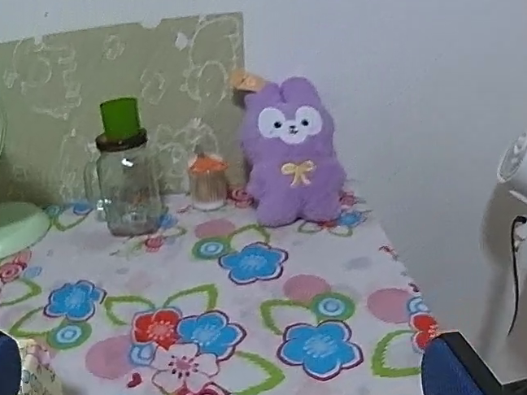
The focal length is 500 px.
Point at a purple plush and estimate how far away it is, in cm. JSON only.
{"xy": [298, 179], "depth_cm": 67.9}
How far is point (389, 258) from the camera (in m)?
0.590
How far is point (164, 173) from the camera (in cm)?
83.0
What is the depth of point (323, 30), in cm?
74.0
